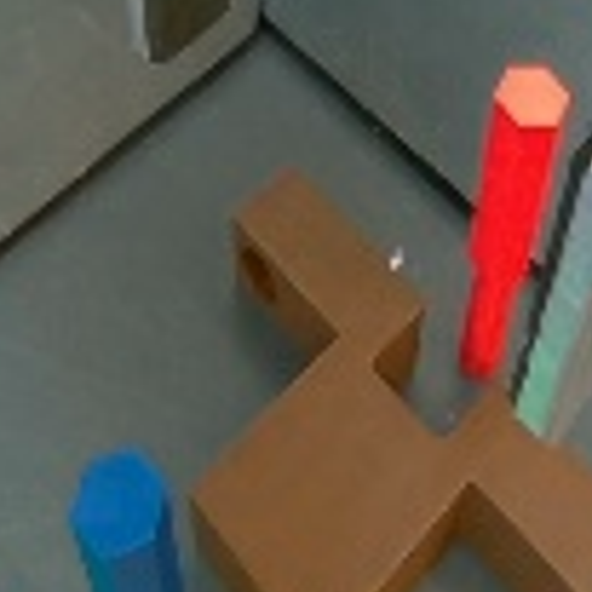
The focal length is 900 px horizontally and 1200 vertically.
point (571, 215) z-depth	4.6 in
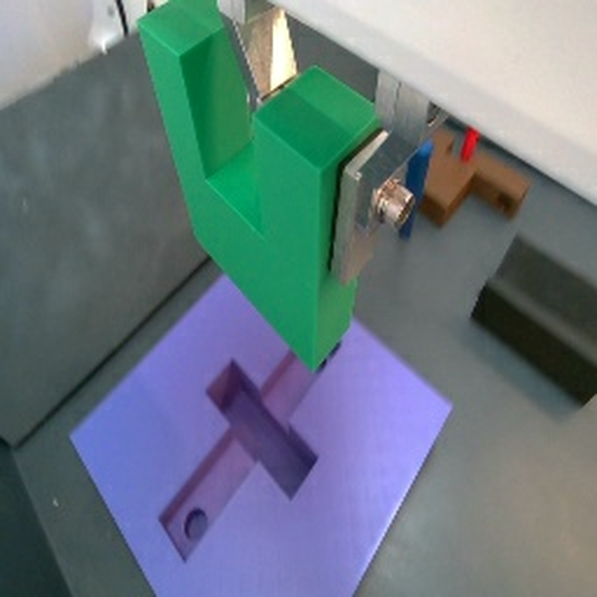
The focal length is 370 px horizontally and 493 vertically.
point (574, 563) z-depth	11.6 in
